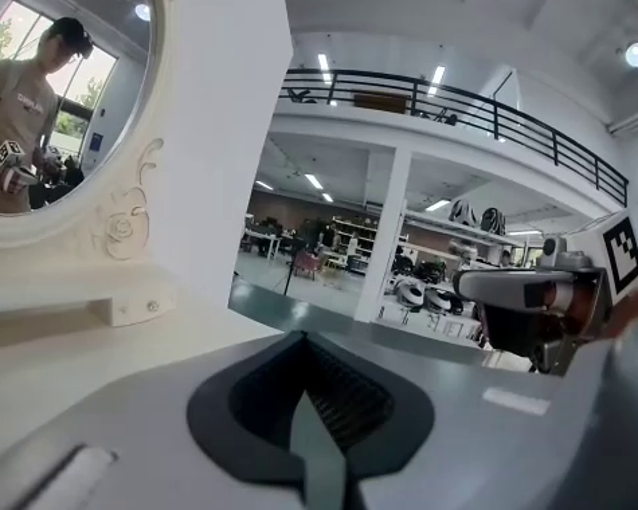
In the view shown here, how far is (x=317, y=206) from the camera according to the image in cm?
479.9

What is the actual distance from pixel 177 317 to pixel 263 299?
2325mm

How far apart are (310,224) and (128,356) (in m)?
4.59

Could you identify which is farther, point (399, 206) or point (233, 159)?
point (399, 206)

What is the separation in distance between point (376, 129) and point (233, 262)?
256.7 centimetres

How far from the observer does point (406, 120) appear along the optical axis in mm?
2265

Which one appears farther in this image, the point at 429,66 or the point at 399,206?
the point at 429,66

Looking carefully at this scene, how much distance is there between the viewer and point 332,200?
15.666 feet

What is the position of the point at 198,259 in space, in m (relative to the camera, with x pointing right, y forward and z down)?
(-0.441, 0.670, 0.023)

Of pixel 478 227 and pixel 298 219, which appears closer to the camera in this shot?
pixel 478 227

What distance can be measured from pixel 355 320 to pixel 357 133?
8.422ft

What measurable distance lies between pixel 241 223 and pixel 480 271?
3.097 ft

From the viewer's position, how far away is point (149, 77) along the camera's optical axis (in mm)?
256

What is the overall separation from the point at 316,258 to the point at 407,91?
12.378ft

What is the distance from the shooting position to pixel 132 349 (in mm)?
262

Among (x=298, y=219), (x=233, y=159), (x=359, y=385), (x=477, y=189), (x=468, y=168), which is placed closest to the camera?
(x=359, y=385)

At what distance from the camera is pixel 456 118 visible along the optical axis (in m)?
2.45

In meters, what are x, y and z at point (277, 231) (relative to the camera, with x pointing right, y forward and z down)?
(-0.989, 4.724, -0.558)

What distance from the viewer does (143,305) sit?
32.9 centimetres

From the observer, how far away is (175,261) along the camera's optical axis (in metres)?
0.55

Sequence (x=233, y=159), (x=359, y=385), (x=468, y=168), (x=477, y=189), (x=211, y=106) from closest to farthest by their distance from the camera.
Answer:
(x=359, y=385)
(x=211, y=106)
(x=233, y=159)
(x=468, y=168)
(x=477, y=189)

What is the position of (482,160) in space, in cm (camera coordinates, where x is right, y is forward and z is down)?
(223.3, 218.1, -121.2)

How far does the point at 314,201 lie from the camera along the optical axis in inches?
188.75
